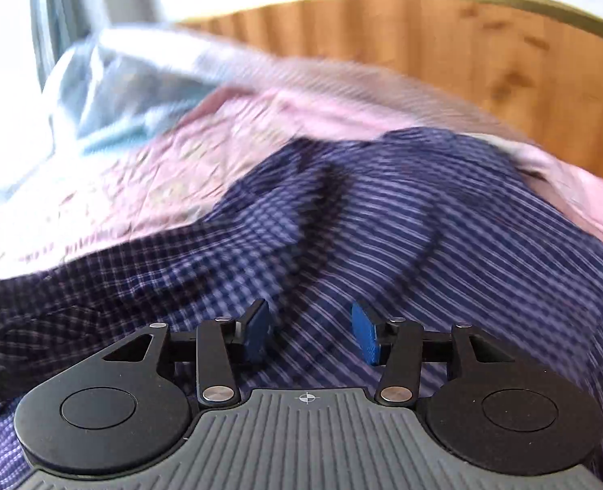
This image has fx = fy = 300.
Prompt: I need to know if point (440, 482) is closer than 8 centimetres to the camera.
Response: yes

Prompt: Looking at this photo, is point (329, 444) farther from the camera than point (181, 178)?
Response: no

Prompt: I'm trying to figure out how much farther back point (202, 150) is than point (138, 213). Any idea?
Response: 8.9 centimetres

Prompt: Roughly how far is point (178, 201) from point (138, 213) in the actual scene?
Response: 6.7 centimetres

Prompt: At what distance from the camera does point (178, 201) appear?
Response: 37.7 centimetres

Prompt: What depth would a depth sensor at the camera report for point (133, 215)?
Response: 38.0 centimetres

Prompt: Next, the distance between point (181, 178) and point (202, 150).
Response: 7.9 centimetres

